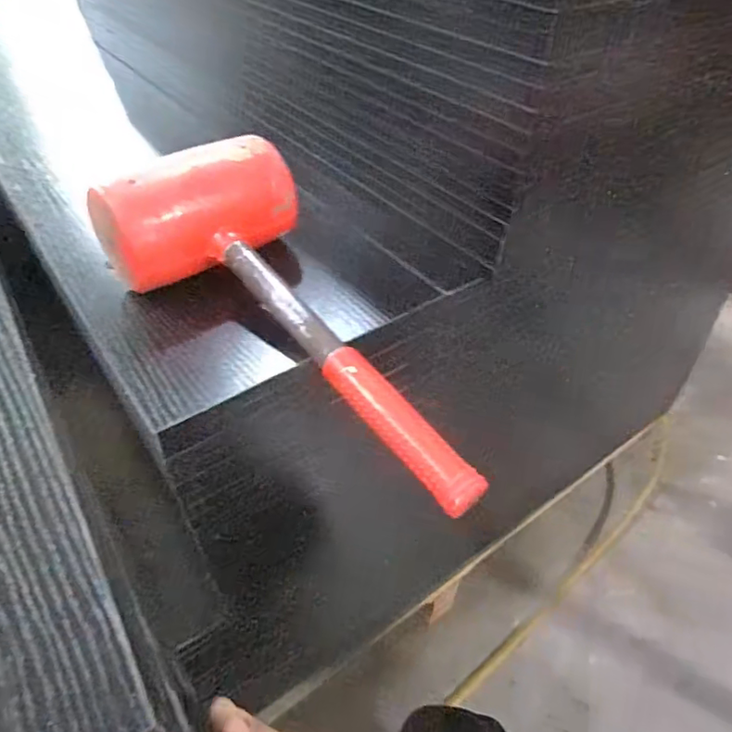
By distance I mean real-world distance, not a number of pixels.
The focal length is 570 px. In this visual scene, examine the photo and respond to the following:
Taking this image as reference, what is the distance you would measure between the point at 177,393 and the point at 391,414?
0.417 feet

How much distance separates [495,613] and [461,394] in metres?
0.344

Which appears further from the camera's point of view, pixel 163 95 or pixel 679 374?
pixel 679 374

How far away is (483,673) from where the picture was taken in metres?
0.856

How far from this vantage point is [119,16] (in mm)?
881

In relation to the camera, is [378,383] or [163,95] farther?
[163,95]

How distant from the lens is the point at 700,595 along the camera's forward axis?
91.3 centimetres

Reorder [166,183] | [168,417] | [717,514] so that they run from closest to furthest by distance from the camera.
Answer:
[168,417] < [166,183] < [717,514]

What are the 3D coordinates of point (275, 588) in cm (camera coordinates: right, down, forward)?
(-8.3, 20.4, 51.9)

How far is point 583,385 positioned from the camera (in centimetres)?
90.7

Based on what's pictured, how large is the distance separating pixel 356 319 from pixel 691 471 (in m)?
0.704

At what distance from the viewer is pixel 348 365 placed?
1.071 feet

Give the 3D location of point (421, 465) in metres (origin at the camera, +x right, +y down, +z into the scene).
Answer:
(0.029, 0.053, 0.299)

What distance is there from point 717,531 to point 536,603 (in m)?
0.398

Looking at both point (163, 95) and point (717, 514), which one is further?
point (717, 514)

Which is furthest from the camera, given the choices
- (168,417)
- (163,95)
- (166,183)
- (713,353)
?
(713,353)

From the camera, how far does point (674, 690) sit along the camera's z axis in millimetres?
815

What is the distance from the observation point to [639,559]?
939mm

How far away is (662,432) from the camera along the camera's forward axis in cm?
100.7

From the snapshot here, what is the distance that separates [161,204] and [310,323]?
0.129m

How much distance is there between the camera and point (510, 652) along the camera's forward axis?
875mm

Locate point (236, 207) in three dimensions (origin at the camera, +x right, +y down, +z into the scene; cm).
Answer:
(-8.9, -11.0, 39.2)

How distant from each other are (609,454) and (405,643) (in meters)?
0.464
